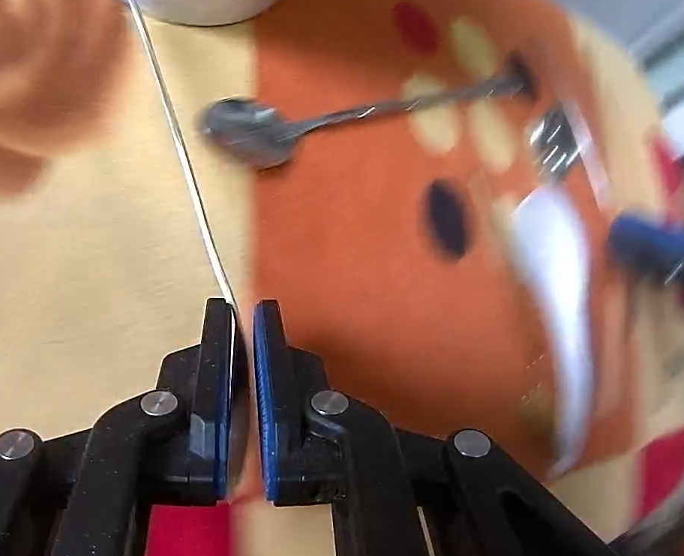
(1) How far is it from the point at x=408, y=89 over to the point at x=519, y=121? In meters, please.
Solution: Approximately 0.079 meters.
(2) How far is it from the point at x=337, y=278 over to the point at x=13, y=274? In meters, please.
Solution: Approximately 0.114 meters.
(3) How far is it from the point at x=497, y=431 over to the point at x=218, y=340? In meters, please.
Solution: Approximately 0.148 meters.
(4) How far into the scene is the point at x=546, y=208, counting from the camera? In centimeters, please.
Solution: Depth: 22.1 centimeters.
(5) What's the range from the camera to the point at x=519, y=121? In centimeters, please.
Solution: Approximately 24.1 centimeters.
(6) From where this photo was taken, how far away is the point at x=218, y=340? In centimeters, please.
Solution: Roughly 10.1 centimeters.
